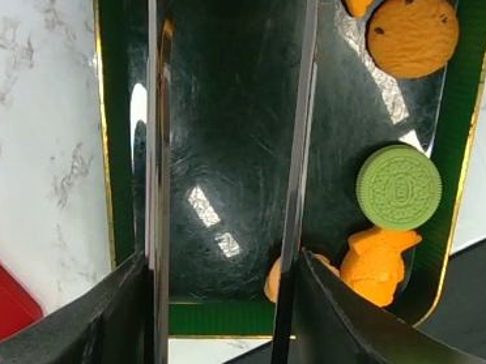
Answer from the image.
Please say whether the green cookie seen at (399,182) appears left or right of the tray seen at (239,1) in the photo. right
The green cookie seen at (399,182) wider than 0.7 in? yes
To reach the green cookie seen at (399,182) in this image, which way should the tray seen at (239,1) go vertically? down
